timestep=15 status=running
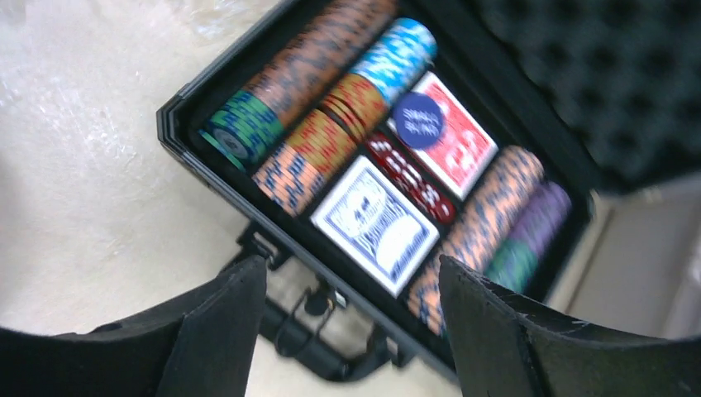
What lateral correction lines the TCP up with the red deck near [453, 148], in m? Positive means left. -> -0.085
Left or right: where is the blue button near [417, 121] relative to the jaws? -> right
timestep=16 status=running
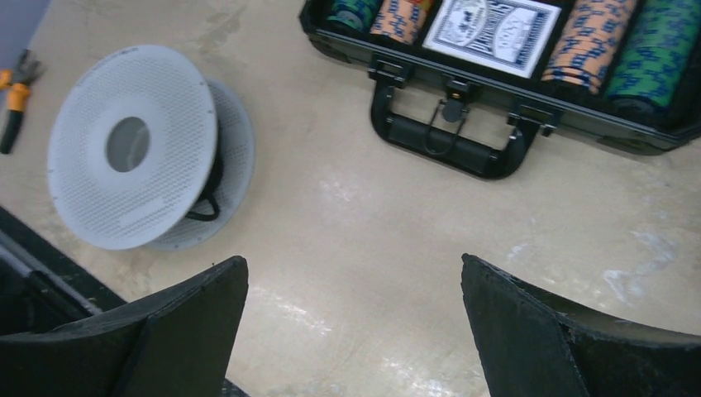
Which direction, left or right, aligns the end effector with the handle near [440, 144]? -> right
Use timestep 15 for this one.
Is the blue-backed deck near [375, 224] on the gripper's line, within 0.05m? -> Nope
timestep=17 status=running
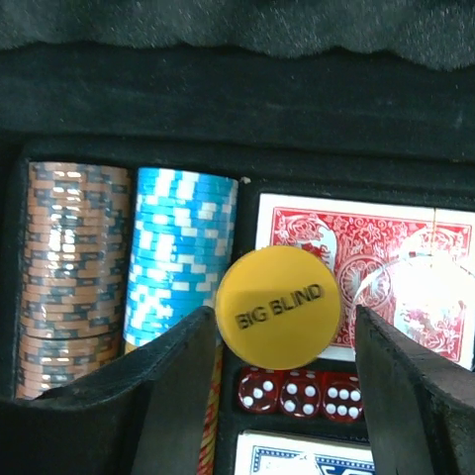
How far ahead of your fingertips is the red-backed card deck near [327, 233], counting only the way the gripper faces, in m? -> 0.039
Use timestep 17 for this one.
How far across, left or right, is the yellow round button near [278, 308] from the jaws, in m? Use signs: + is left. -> 0.002
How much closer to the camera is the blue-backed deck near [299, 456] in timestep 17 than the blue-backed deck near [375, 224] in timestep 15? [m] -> 0.099
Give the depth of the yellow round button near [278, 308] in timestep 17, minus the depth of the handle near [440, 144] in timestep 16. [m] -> -0.158
